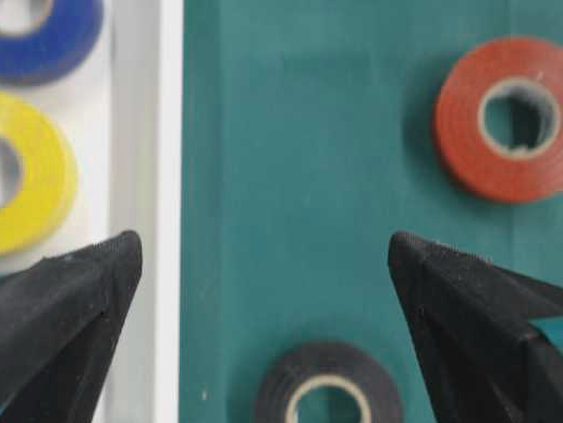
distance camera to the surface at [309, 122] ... 33.8 cm.
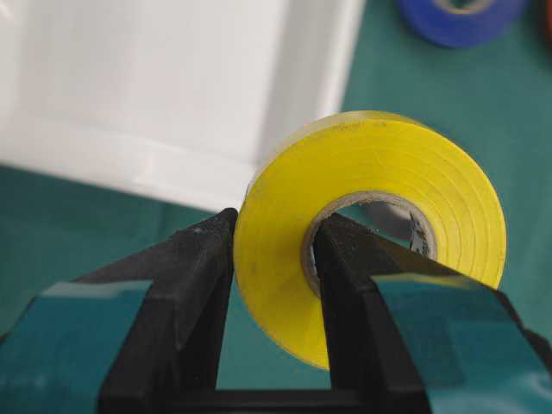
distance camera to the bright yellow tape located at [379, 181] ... 13.4 cm.
